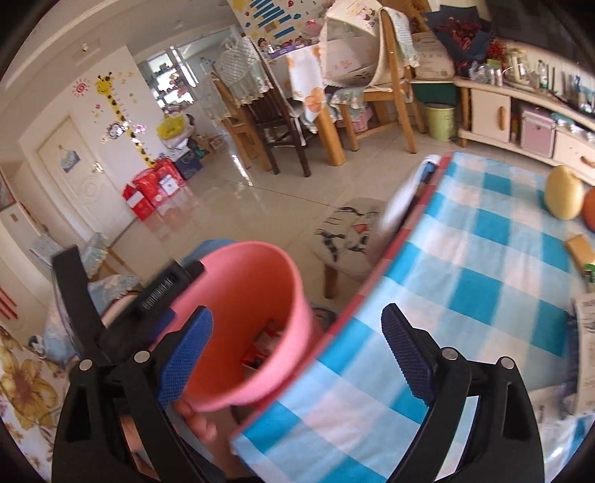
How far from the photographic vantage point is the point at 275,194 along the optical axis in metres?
1.432

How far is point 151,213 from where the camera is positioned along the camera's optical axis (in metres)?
2.438

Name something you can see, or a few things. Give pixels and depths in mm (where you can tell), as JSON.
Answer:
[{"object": "blue checked cloth", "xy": [465, 279], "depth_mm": 202}, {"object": "newspaper", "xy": [586, 334]}, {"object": "bin", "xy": [257, 308], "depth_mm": 361}, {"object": "small stool", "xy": [350, 234], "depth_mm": 578}, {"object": "yellow fruit", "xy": [563, 197]}]

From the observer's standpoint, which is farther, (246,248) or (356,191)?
(356,191)

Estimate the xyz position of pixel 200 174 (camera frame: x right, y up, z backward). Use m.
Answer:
(-1.232, 0.891, -2.581)

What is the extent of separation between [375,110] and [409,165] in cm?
80.3

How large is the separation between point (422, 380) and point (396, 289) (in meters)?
0.174

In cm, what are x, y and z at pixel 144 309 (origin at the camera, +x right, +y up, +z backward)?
(-10.5, -4.3, -12.6)

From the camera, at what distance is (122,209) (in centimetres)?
240.1

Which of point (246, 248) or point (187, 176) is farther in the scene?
point (187, 176)

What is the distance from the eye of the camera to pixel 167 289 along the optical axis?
0.478 ft

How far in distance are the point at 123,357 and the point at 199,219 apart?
1.750 m

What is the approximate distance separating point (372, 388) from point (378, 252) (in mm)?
207

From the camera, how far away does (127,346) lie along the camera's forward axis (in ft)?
0.338

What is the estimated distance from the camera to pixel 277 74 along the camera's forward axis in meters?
0.994

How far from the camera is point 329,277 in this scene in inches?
27.53

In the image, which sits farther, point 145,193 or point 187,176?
point 187,176

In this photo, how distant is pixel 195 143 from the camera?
2.749m
